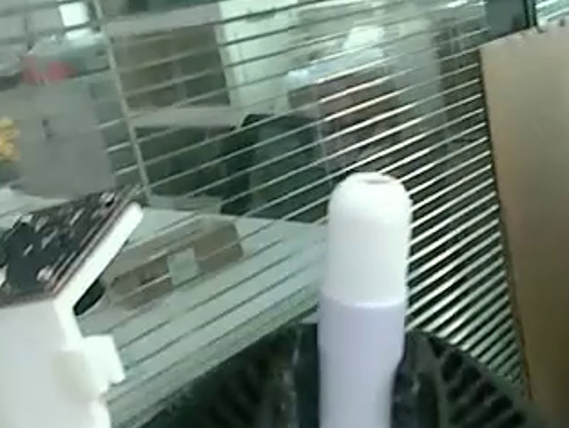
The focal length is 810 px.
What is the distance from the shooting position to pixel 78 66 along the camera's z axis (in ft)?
2.638

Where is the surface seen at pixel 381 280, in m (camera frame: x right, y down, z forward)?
(0.014, 0.010, 0.121)

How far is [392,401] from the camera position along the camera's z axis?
0.420 feet

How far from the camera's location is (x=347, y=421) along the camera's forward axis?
0.425 feet

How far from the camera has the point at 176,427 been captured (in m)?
0.108

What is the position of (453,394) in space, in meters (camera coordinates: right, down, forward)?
(0.023, 0.025, 0.111)

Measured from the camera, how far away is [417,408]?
0.387ft

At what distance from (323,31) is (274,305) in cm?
33.7

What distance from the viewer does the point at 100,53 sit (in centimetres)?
81.9

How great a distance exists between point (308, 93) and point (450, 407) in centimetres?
90.1

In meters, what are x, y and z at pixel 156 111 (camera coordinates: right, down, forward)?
(-0.129, -0.105, 0.865)

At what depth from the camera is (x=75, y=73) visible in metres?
0.798

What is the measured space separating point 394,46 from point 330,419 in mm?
994

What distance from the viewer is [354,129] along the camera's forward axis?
104.5 cm

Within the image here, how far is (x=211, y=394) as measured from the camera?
0.376 feet
